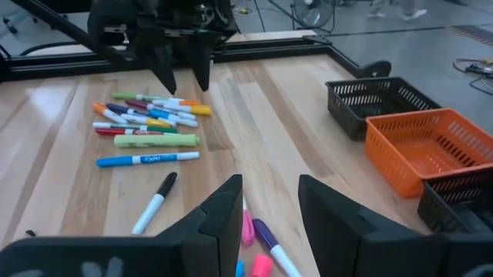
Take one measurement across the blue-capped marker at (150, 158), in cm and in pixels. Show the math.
Actual size ~ 13.6 cm
Opposite edges: (96, 163), (198, 154)
Size in the image = sqrt((198 - 96)**2 + (163 - 154)**2) = 102 px
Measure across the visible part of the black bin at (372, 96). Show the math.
Actual size ~ 16.4 cm
Opposite edges: (330, 112), (434, 102)
Size in the image = sqrt((434 - 330)**2 + (112 - 102)**2) = 104 px
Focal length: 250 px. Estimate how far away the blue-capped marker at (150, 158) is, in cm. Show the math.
Depth = focal length * actual size / size in the image = 250 * 13.6 / 102 = 33.3 cm
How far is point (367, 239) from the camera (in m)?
0.056
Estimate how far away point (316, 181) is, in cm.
9.7
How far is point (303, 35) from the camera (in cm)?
73.5
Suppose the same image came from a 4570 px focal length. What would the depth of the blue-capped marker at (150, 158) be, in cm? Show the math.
Depth = focal length * actual size / size in the image = 4570 * 13.6 / 102 = 609.3 cm
